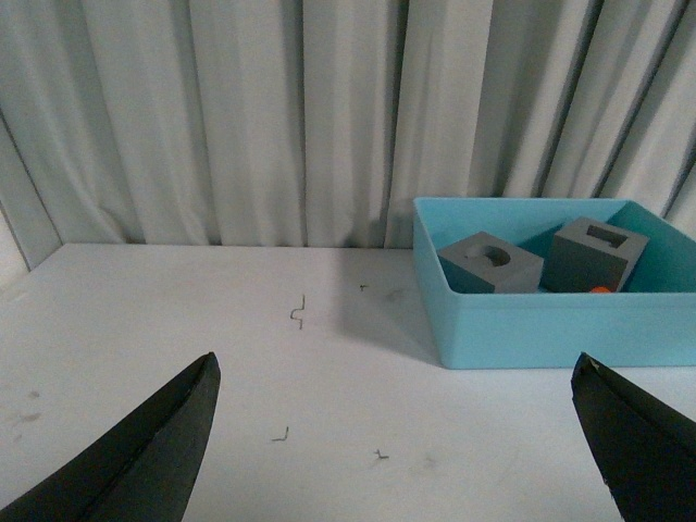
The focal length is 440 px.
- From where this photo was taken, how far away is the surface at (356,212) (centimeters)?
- Somewhere near 65.2 cm.
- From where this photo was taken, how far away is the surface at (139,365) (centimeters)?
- Somewhere near 46.2 cm.
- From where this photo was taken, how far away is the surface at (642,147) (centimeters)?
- Somewhere near 58.1 cm.
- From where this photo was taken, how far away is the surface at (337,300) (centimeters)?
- Somewhere near 56.5 cm.
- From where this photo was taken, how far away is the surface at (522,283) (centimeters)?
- Somewhere near 48.8 cm.
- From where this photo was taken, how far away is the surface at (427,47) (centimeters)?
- Somewhere near 50.4 cm.
